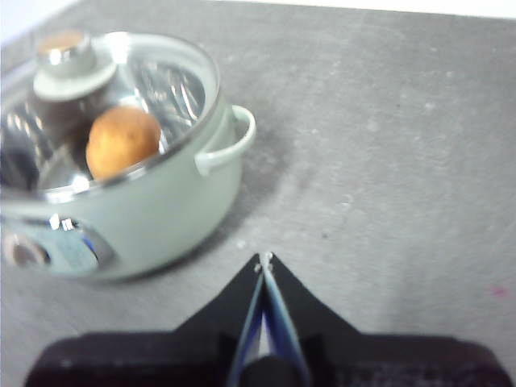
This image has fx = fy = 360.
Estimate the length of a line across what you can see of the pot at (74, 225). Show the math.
Real span ≈ 25.0 cm
Edges: (125, 275), (129, 33)
Apparent span = √((129 - 125)² + (275 - 33)²) = 242 px
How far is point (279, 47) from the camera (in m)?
0.635
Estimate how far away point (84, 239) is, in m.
0.278
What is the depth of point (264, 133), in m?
0.488
